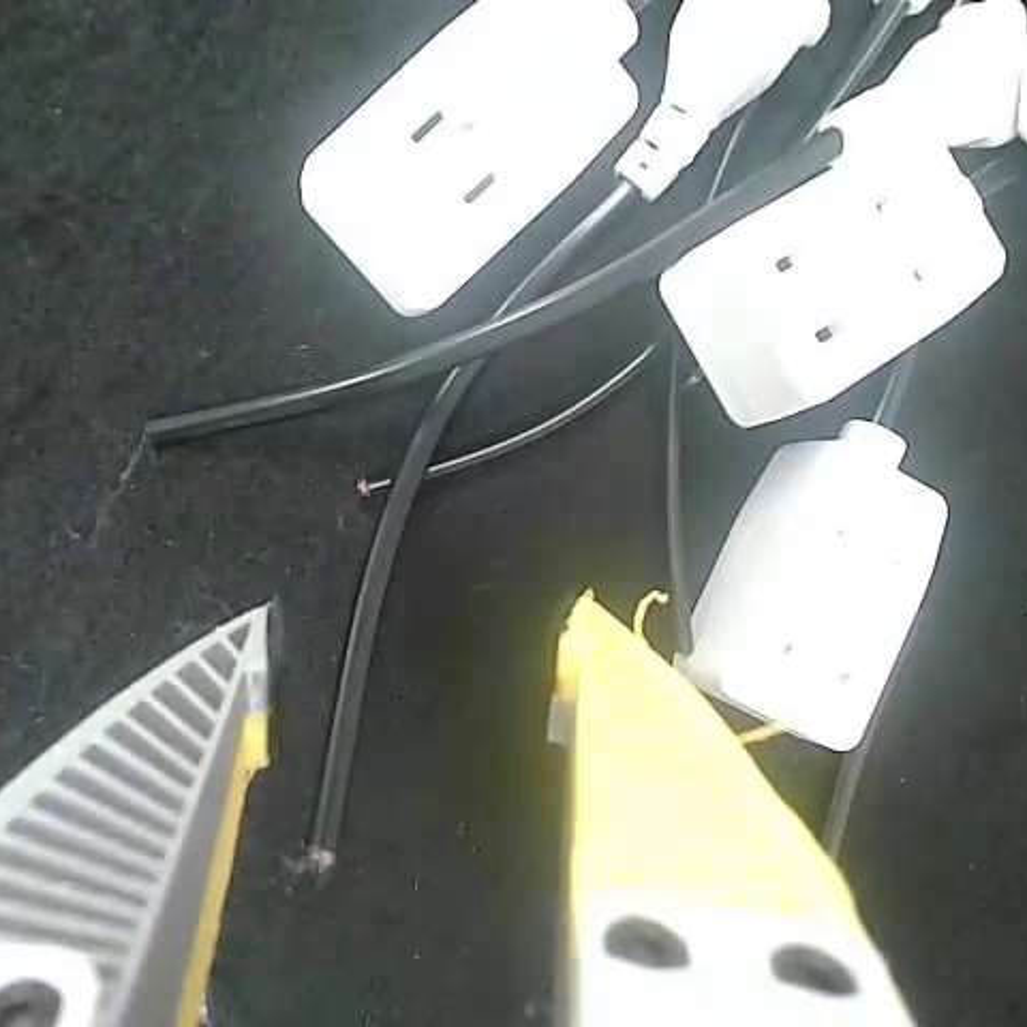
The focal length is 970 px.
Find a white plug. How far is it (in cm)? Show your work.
Location: (463, 148)
Edge pixels: (415, 54), (553, 200)
Size in the image = √((553 − 415)² + (200 − 54)²) = 201 px
Real size ≈ 2.9 cm
Depth = focal length × real size ÷ size in the image = 970 × 2.9 ÷ 201 = 14.0 cm
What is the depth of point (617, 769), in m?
0.096
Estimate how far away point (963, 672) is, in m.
0.188
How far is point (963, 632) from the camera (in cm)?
18.7
